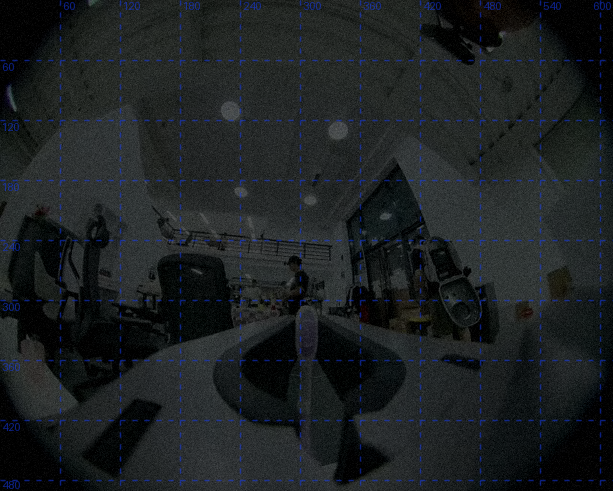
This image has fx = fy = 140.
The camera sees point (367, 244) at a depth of 538 centimetres.
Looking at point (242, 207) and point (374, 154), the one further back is point (242, 207).
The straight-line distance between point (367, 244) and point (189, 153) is 802 centimetres.
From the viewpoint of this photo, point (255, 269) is 666 centimetres away.
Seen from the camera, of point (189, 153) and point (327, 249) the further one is point (327, 249).
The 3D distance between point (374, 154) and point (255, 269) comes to 682 centimetres.
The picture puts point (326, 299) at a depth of 664 centimetres.
